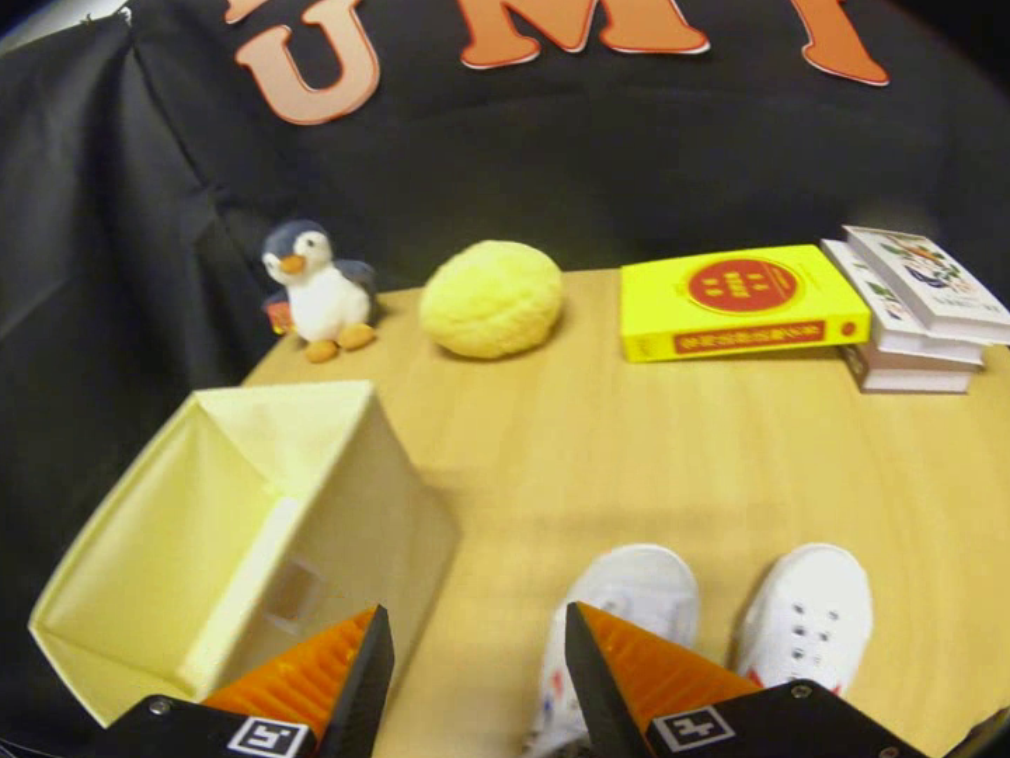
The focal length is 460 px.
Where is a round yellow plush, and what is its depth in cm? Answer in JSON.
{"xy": [488, 310], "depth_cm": 47.8}
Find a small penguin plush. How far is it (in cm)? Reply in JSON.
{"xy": [326, 282], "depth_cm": 60.0}
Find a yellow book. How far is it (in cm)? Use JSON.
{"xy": [756, 299], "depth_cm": 40.4}
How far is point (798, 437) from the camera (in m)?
0.33
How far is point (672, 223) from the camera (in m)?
0.61
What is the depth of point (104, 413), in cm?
75.0
